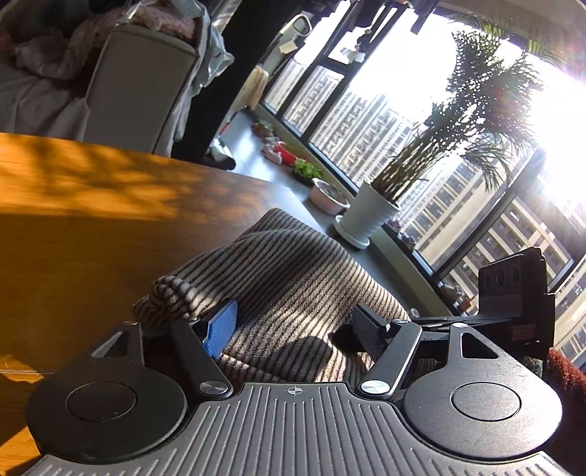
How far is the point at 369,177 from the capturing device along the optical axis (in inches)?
93.49

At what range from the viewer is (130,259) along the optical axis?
0.185m

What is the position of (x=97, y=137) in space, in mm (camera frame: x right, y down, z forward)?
(-488, -260, 515)

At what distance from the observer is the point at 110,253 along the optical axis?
17.5 centimetres

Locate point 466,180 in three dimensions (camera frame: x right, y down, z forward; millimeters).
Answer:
(1273, -459, 1704)

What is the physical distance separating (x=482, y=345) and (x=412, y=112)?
2.502 meters

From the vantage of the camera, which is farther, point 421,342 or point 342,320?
point 342,320

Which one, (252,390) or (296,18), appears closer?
(252,390)

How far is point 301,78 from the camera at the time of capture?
3.036 m

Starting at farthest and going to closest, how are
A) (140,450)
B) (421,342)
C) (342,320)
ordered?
(342,320) → (421,342) → (140,450)

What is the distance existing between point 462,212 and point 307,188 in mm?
1312

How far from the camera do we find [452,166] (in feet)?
5.821

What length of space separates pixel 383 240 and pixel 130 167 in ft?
6.513

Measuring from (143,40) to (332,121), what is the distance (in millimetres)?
2532

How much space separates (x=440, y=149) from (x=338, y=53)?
1960 millimetres

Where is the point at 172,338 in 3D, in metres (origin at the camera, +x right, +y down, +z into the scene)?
(-0.042, 0.033, 0.084)

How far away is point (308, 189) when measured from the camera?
2.358 meters

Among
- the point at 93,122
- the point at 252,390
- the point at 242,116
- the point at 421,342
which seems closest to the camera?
the point at 252,390

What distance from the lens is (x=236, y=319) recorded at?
130 mm

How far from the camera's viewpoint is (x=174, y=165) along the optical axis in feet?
1.060

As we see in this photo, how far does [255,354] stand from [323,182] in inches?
89.04

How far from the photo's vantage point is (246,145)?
2390 mm

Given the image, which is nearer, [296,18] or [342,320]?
[342,320]
